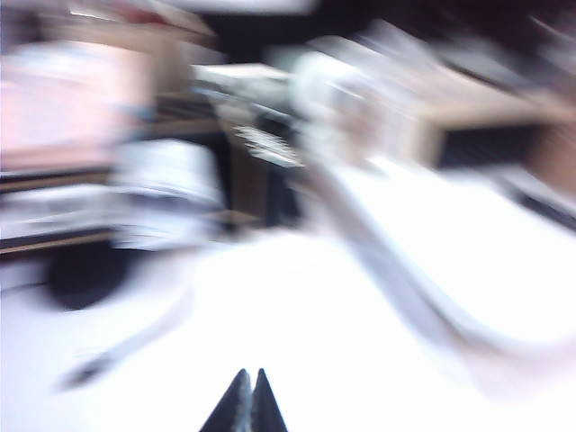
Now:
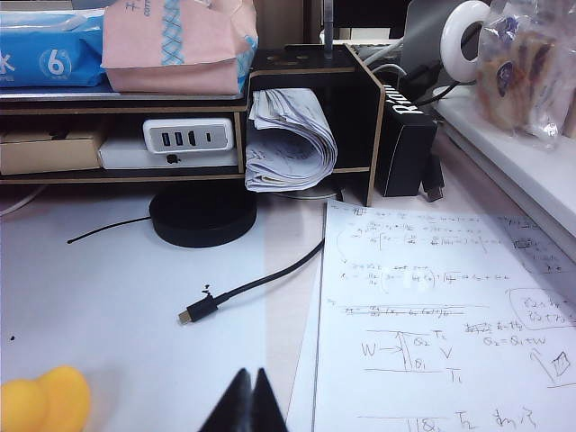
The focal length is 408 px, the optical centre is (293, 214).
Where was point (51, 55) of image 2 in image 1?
out of view
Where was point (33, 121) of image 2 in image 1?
out of view
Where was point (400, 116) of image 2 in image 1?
[267, 164]
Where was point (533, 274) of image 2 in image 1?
[380, 291]
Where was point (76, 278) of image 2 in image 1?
out of view
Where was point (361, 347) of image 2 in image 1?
hidden
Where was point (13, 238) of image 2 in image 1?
out of view
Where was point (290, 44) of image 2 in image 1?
[164, 95]
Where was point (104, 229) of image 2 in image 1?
out of view
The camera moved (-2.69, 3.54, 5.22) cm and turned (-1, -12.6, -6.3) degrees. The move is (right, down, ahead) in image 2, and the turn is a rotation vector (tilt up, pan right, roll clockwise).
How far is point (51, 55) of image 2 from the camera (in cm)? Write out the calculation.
Same point in image 1: out of view, so can't triangulate
Depth ≈ 33.2 cm
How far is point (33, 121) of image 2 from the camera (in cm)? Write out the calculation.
Same point in image 1: out of view, so can't triangulate
Depth ≈ 39.5 cm
